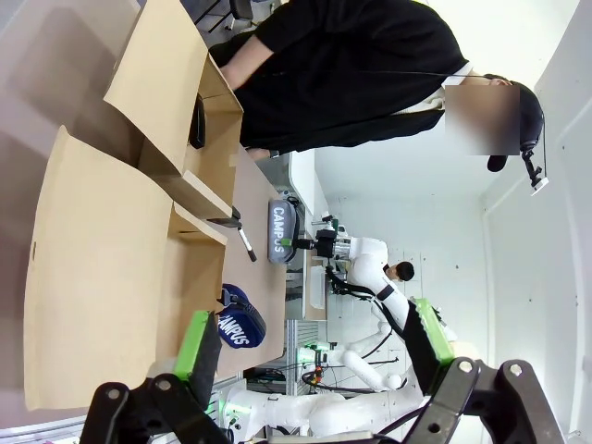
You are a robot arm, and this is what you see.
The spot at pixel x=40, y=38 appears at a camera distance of 259 millimeters.
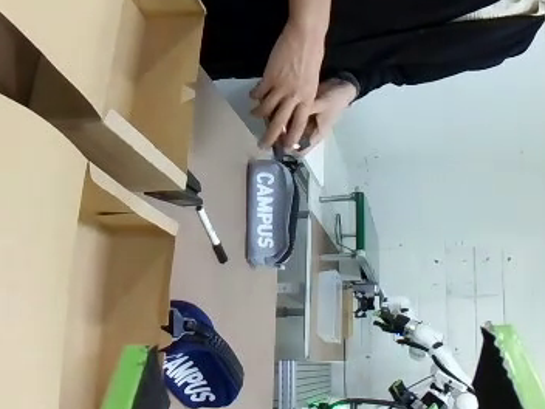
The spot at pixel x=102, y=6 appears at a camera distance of 432 millimeters.
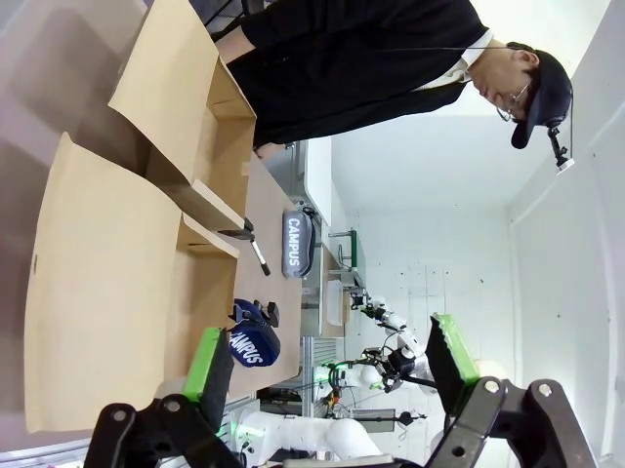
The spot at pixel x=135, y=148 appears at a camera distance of 439 millimeters.
